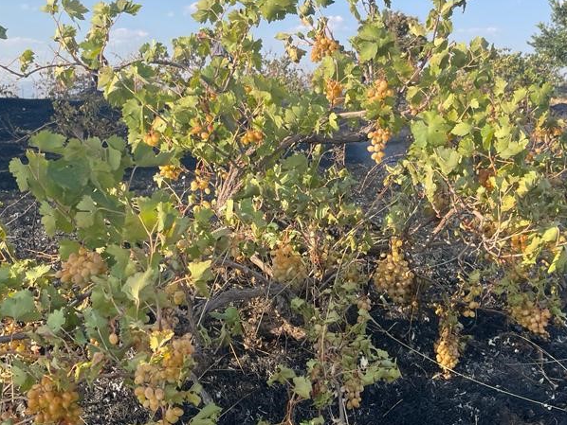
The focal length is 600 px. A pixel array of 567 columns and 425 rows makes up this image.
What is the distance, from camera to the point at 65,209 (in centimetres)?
163

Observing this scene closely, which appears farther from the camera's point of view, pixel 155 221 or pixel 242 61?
pixel 242 61

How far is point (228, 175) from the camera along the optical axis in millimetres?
2904

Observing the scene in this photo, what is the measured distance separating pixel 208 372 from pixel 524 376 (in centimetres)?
153

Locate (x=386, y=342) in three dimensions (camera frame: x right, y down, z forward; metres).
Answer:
(0.53, 0.66, 3.05)

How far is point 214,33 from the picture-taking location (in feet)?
9.68

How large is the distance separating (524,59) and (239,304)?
38.7 feet

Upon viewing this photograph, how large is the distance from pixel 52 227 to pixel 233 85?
129 cm

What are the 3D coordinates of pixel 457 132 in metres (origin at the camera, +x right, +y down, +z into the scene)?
(0.68, -0.31, 2.33)

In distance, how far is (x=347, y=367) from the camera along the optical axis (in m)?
2.14

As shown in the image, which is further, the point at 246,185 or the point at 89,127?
the point at 89,127

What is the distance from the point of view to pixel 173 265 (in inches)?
66.6

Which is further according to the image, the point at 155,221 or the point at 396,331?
the point at 396,331

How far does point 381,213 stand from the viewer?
4.59 metres

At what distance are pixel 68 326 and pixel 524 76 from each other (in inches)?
216

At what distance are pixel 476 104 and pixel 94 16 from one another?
168 cm

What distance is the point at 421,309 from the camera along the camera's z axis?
130 inches

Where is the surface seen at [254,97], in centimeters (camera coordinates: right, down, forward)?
(-12, -50, 260)

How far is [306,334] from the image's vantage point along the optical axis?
2.58 m

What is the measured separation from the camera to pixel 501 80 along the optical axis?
2.80m

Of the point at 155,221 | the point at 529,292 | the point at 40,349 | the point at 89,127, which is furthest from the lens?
the point at 89,127

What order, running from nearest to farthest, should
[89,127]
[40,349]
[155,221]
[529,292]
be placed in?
1. [155,221]
2. [40,349]
3. [529,292]
4. [89,127]

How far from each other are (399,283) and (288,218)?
638 mm
